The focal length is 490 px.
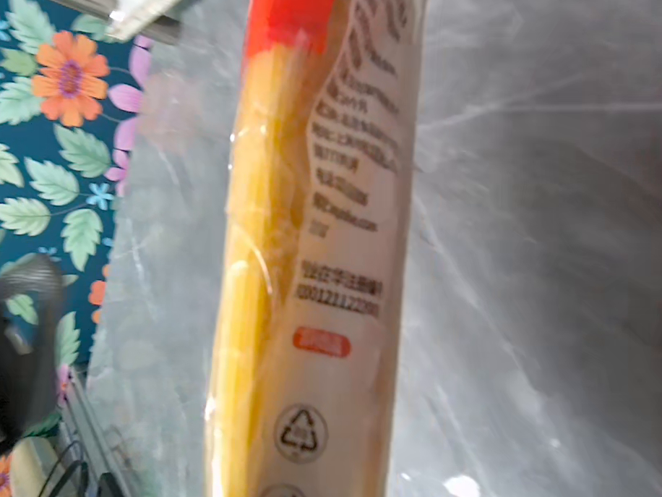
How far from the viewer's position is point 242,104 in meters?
0.084

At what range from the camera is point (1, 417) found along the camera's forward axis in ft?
0.630

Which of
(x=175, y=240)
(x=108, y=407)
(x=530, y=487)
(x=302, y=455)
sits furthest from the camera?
(x=108, y=407)

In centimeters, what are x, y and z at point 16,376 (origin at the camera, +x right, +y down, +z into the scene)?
(-13.4, 5.2, 18.4)

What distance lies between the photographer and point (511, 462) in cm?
18.4

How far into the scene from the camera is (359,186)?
90 mm

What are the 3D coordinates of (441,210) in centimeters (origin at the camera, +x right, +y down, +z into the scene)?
(4.3, -1.5, 21.9)

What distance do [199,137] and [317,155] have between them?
342 millimetres

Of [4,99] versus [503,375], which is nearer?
[503,375]

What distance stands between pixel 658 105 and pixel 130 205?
18.46 inches

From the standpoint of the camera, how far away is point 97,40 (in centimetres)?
56.8

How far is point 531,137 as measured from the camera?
0.645ft

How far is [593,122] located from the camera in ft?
0.599

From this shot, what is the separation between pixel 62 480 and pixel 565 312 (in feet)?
1.662

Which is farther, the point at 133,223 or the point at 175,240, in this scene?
the point at 133,223

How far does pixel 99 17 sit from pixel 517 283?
0.425 metres

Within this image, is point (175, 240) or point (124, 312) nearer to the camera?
point (175, 240)

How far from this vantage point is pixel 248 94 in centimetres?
8.4

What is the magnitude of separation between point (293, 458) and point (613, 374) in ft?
0.408

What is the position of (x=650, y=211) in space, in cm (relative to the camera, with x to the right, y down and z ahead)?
(9.0, -1.0, 16.8)

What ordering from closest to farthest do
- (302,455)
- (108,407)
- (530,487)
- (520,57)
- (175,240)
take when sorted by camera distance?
(302,455) → (530,487) → (520,57) → (175,240) → (108,407)

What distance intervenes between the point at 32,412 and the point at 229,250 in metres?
0.164

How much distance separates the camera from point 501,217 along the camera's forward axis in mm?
200
